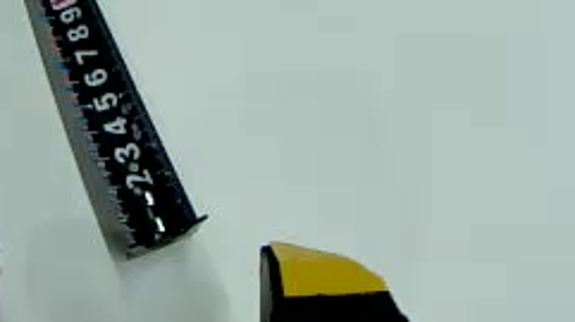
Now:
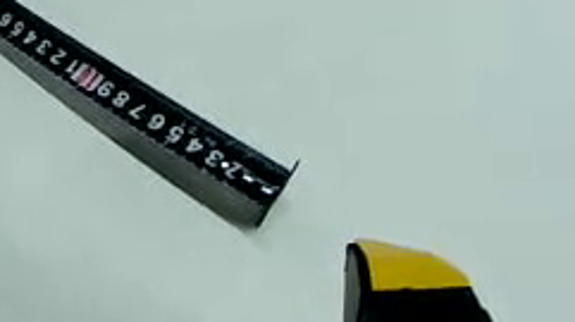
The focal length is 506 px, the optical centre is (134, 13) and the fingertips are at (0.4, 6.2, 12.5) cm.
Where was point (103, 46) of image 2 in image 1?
out of view
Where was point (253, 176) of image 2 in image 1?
[155, 199]
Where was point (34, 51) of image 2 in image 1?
out of view
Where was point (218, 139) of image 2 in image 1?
[145, 134]
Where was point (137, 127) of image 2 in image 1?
[70, 73]
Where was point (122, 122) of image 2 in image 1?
[60, 61]
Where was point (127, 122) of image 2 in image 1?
[64, 63]
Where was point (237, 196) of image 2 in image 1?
[118, 216]
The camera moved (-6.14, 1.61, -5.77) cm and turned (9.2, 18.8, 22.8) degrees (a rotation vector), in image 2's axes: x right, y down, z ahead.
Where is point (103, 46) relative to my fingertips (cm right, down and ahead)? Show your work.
Same point in image 1: out of view, so can't triangulate
Estimated depth ≈ 26.0 cm
Right of the camera = (x - centre x) × depth / focal length = (103 - 134) × 26.0 / 506 = -1.6 cm
Down from the camera = (y - centre y) × depth / focal length = (46 - 13) × 26.0 / 506 = 1.7 cm
From the fingertips = (right, down, depth) - fingertips = (-1.6, 1.7, 26.0) - (0.4, 6.2, 12.5) = (-2.0, -4.5, 13.5) cm
If I closed now, would that point be between the fingertips? no
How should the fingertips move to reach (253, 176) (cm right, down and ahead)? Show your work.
Same point in image 1: (155, 199)
Lens distortion: small
With the camera's turn undone = (155, 199) rotated by (-9.2, -18.8, -22.8) degrees = (81, 309)
Parallax in x = 81 - 253 = -172 px
Pixels from centre = 81 - 134 = -53 px
Depth = (focal length × move right - pixels from centre × move ahead) / parallax = (506 × (-6.14) - (-53) × (-5.77)) / (-172) = (-3106.84 - 305.81) / (-172) = -3412.65 / (-172) = 19.8 cm
Right of the camera ≈ 4.9 cm
Down from the camera ≈ 6.8 cm
From the fingertips = (right, down, depth) - fingertips = (4.9, 6.8, 19.8) - (0.4, 6.2, 12.5) = (4.5, 0.6, 7.3) cm
If I closed now, would that point be between the fingertips? no
